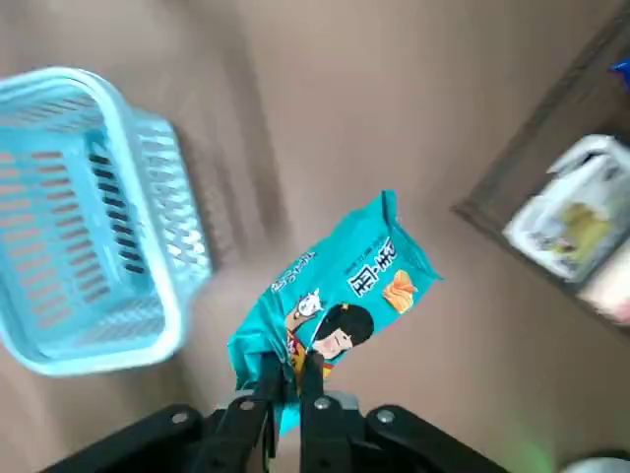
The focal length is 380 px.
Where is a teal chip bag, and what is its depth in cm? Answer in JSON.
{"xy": [366, 273], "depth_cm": 15.1}
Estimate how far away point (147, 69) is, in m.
0.526
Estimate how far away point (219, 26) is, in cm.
50.2
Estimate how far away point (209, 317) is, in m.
0.605
